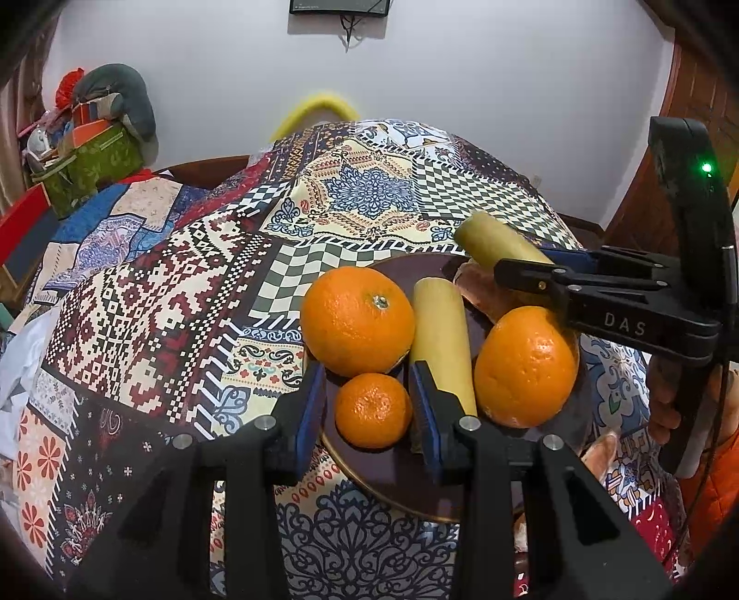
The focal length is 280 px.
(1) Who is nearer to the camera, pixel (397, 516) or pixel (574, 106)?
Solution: pixel (397, 516)
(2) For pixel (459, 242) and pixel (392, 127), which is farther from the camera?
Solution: pixel (392, 127)
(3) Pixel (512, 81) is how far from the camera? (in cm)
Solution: 94.9cm
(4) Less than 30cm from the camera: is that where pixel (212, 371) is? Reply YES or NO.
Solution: YES
